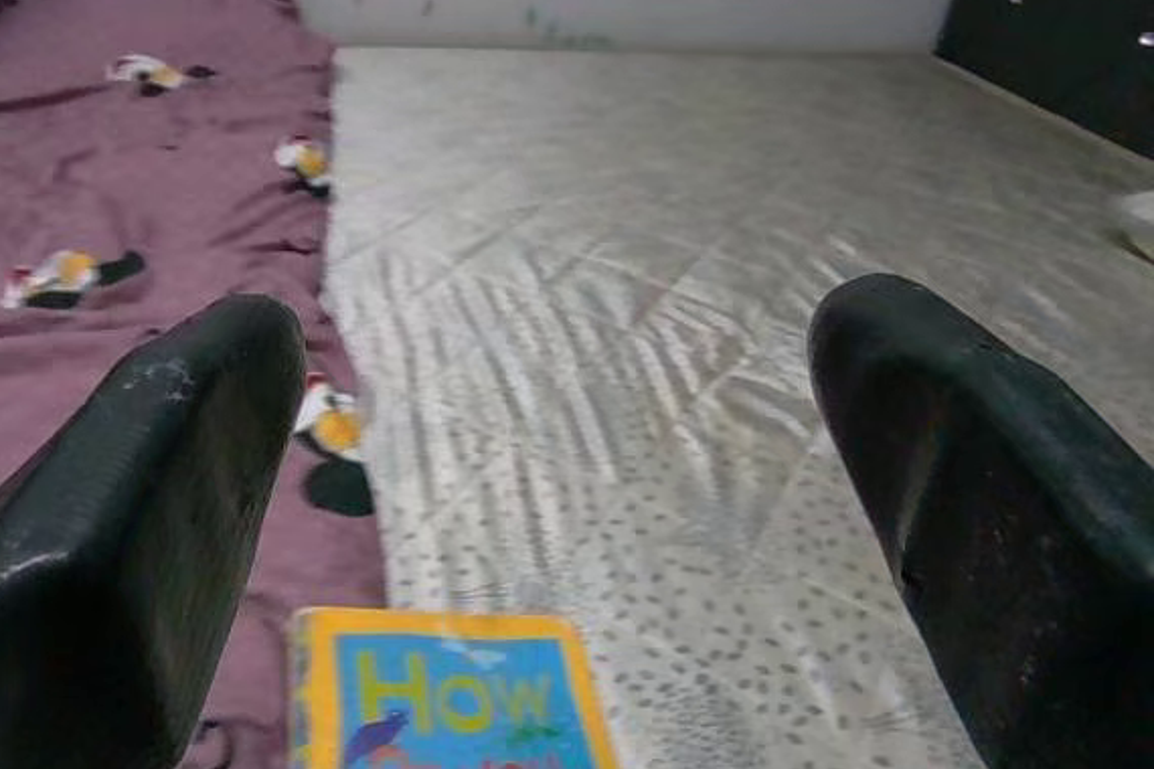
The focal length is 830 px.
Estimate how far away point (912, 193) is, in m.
1.065
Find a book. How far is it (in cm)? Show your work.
Position in the image: (448, 723)
Edges: (292, 693), (598, 693)
Size in the image = 598 − 292 = 306 px
Real size ≈ 16.4 cm
Depth = focal length × real size ÷ size in the image = 830 × 16.4 ÷ 306 = 44.5 cm
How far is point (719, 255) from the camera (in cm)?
87.8
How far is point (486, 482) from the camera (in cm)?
58.2
